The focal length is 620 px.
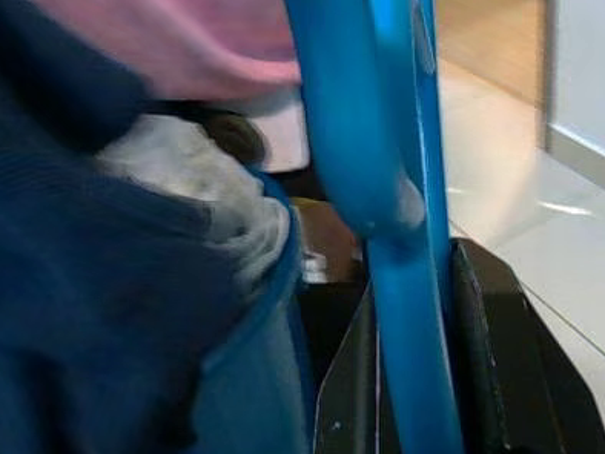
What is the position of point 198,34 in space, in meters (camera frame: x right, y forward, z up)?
(-0.082, 0.497, 0.155)

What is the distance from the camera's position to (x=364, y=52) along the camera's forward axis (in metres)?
0.054

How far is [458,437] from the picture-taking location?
0.223 feet

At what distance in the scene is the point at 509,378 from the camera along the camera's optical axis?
0.070 metres

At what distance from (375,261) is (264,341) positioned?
34.3 cm

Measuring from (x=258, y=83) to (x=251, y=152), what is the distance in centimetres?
7.2

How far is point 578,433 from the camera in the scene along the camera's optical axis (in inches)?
2.62

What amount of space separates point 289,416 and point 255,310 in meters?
0.105

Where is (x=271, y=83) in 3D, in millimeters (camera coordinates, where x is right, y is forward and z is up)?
(-27, 560, 131)

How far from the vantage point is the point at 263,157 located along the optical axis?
1.994 feet

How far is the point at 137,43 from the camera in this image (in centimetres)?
50.6

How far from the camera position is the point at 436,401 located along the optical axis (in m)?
0.066

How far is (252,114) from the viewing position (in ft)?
1.962

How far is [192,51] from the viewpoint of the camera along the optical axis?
508 millimetres

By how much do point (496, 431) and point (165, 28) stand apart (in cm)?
47.6

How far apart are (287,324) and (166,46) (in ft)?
0.805

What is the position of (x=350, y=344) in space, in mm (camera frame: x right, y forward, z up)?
(7, 83, -15)

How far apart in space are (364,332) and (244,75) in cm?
48.3
